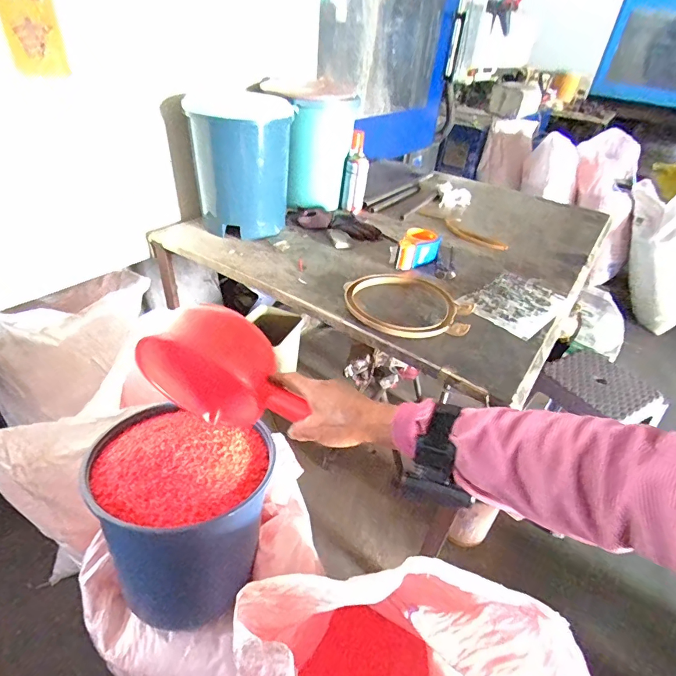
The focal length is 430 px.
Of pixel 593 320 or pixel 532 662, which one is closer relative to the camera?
pixel 532 662

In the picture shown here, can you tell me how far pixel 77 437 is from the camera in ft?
2.333

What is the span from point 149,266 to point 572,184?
7.533ft

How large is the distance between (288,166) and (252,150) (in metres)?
0.177

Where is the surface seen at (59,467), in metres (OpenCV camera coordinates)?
(-0.456, 0.212, 0.700)

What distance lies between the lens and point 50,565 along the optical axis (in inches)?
47.43

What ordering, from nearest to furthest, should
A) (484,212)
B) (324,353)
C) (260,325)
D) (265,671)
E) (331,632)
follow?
(265,671) < (331,632) < (484,212) < (260,325) < (324,353)

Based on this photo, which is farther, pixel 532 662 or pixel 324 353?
pixel 324 353

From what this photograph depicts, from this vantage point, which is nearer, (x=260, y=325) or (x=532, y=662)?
(x=532, y=662)

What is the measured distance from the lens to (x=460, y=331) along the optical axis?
83.3 centimetres

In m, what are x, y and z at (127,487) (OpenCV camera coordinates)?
(-0.270, 0.192, 0.549)

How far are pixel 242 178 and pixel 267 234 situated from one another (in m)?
0.168

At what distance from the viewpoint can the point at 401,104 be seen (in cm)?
218.3

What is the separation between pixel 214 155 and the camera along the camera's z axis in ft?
3.302

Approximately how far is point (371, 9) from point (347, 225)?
0.960 metres

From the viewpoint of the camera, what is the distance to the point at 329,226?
1.192 m

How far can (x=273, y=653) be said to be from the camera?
0.422m

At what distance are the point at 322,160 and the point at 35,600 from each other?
145.8cm

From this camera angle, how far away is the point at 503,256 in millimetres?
1169

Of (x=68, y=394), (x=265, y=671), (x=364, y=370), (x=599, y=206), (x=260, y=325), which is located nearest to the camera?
(x=265, y=671)

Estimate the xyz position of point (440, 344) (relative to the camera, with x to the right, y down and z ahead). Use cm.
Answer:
(19.6, 1.3, 81.5)

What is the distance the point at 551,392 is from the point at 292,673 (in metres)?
1.118

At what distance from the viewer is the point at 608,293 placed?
227.7 centimetres
